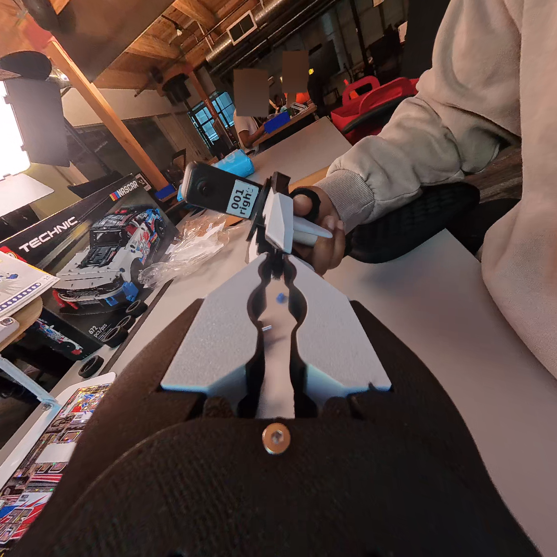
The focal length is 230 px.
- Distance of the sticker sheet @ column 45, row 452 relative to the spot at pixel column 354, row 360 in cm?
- 47.7 cm.
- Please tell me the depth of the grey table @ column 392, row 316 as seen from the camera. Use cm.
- 23.8 cm.
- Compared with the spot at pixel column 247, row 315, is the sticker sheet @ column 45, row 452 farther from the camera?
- Yes.
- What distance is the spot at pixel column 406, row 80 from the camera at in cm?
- 80.3 cm.
